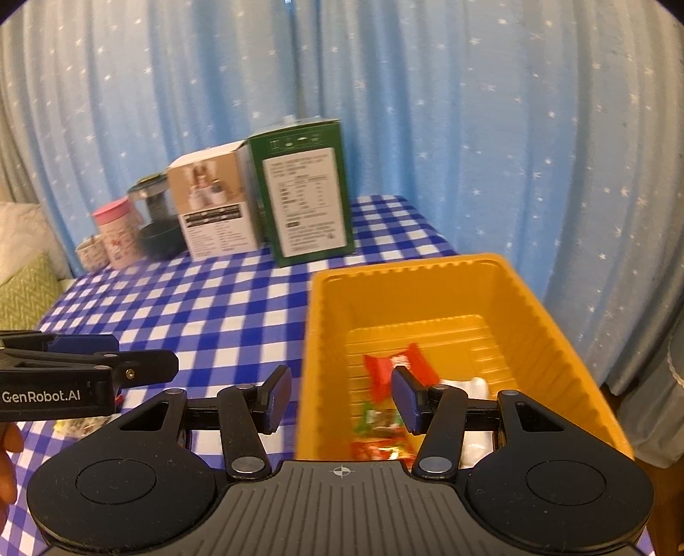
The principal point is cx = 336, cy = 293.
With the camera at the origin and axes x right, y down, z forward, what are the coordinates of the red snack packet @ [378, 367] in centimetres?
(3.3, 6.1, 26.7)

